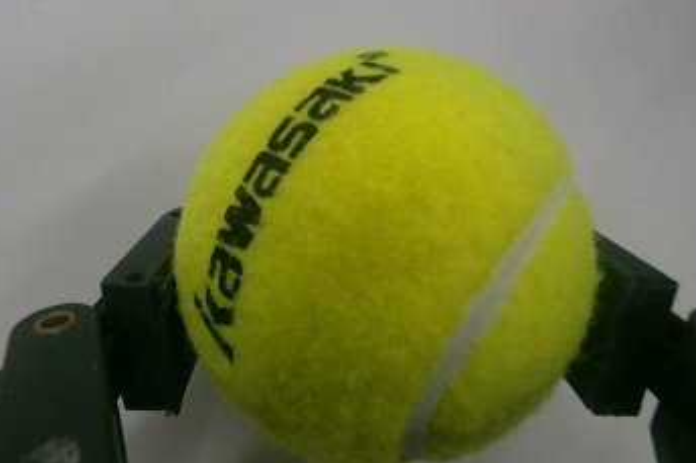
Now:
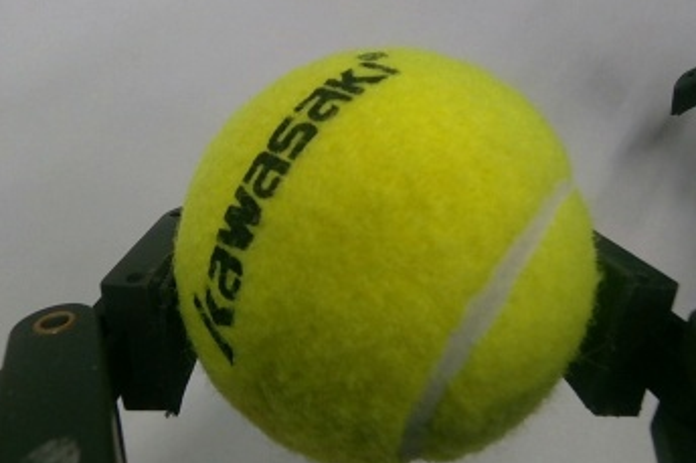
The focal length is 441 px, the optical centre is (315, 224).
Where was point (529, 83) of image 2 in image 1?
[639, 14]
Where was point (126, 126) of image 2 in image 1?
[13, 101]
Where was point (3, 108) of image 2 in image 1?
out of view
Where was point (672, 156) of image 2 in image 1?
out of view
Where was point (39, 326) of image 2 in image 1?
on the gripper
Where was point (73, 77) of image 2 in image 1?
out of view
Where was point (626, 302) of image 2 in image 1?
on the gripper
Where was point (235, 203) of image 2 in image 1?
on the gripper
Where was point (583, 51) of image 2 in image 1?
out of view
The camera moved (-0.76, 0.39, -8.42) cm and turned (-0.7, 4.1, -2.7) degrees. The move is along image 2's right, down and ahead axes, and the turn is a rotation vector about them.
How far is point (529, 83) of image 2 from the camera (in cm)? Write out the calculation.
In image 1: (639, 14)
Lens distortion: small
Without the rotation = (639, 14) rotated by (0.7, -4.1, 2.7) degrees = (603, 32)
Shift in x = 603 - 529 = 74 px
Pixels from centre = 603 - 315 = 288 px
Depth = (focal length * move right - pixels from centre * move ahead) / shift = (441 * (-0.76) - 288 * (-8.42)) / 74 = (-335.16 - (-2424.96)) / 74 = 2089.8 / 74 = 28.2 cm
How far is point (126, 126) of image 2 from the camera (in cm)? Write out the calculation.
In image 1: (13, 101)
Lens distortion: small
Without the rotation = (13, 101) rotated by (0.7, -4.1, 2.7) degrees = (-30, 73)
Shift in x = -30 - 126 = -156 px
Pixels from centre = -30 - 315 = -345 px
Depth = (focal length * move right - pixels from centre * move ahead) / shift = (441 * (-0.76) - (-345) * (-8.42)) / (-156) = (-335.16 - 2904.9) / (-156) = -3240.06 / (-156) = 20.8 cm
